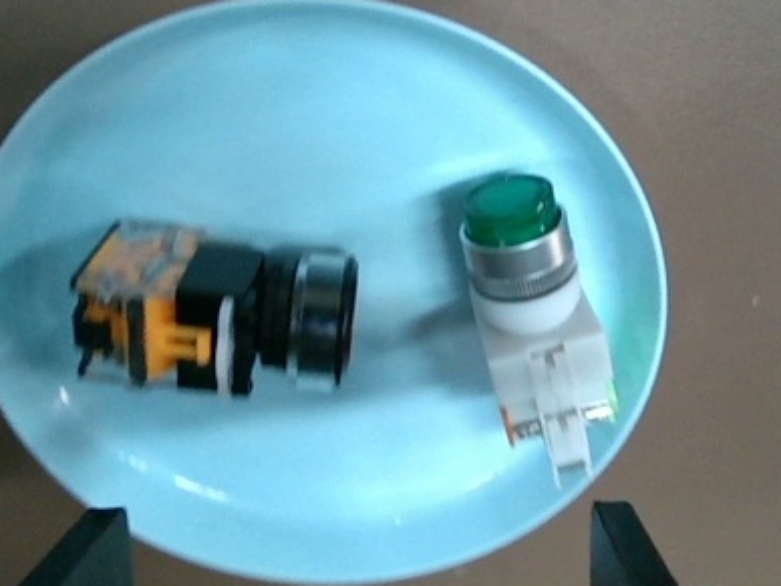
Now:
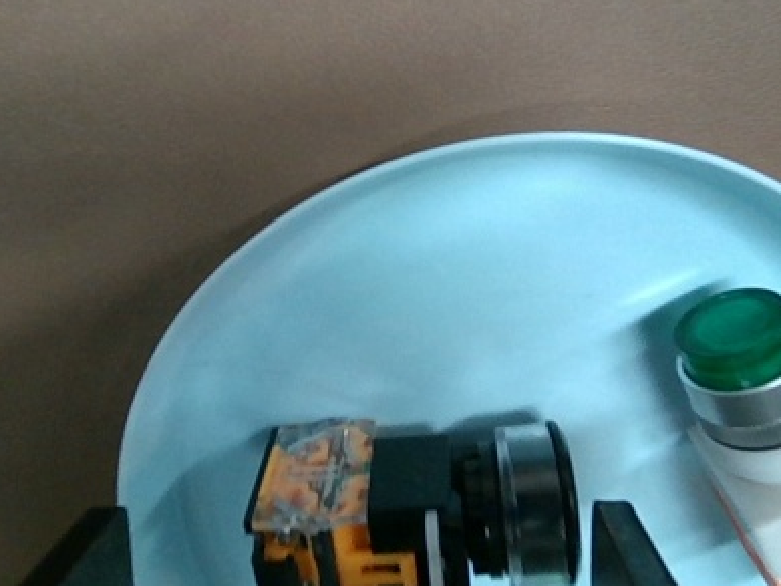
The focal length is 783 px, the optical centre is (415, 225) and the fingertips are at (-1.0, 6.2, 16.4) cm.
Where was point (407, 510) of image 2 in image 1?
[210, 295]
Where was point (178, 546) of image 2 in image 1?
[16, 308]
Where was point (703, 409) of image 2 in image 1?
[472, 265]
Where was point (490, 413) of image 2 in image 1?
[303, 242]
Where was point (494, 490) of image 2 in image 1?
[287, 298]
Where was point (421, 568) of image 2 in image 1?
[213, 345]
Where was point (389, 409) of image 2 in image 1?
[219, 223]
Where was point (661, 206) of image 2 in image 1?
[473, 92]
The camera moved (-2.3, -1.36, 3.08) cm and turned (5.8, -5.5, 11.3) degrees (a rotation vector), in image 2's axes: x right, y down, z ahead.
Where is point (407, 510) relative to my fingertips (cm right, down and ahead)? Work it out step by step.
Match in image 1: (210, 295)
Lens distortion: small
With the camera's turn undone = (210, 295) rotated by (-5.8, 5.5, -11.3) degrees = (311, 405)
Parallax in y = 405 - 510 = -105 px
Pixels from centre = 405 - 225 = 180 px
Depth = (focal length × move down - pixels from centre × move ahead) / parallax = (783 × (-1.36) - 180 × 3.08) / (-105) = (-1064.88 - 554.4) / (-105) = -1619.28 / (-105) = 15.4 cm
Right of the camera = (x - centre x) × depth / focal length = (407 - 415) × 15.4 / 783 = -0.2 cm
Down from the camera = (y - centre y) × depth / focal length = (510 - 225) × 15.4 / 783 = 5.6 cm
Offset = (right, down, depth) - fingertips = (-0.2, 5.6, 15.4) - (-1.0, 6.2, 16.4) = (0.8, -0.6, -1.0) cm
Between the fingers? yes
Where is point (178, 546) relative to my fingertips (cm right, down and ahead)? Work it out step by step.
Match in image 1: (16, 308)
Lens distortion: small
With the camera's turn undone = (16, 308) rotated by (-5.8, 5.5, -11.3) degrees = (130, 452)
Parallax in y = 452 - 546 = -94 px
Pixels from centre = 452 - 225 = 227 px
Depth = (focal length × move down - pixels from centre × move ahead) / parallax = (783 × (-1.36) - 227 × 3.08) / (-94) = (-1064.88 - 699.16) / (-94) = -1764.04 / (-94) = 18.8 cm
Right of the camera = (x - centre x) × depth / focal length = (178 - 415) × 18.8 / 783 = -5.7 cm
Down from the camera = (y - centre y) × depth / focal length = (546 - 225) × 18.8 / 783 = 7.7 cm
Offset = (right, down, depth) - fingertips = (-5.7, 7.7, 18.8) - (-1.0, 6.2, 16.4) = (-4.7, 1.5, 2.4) cm
Between the fingers? no
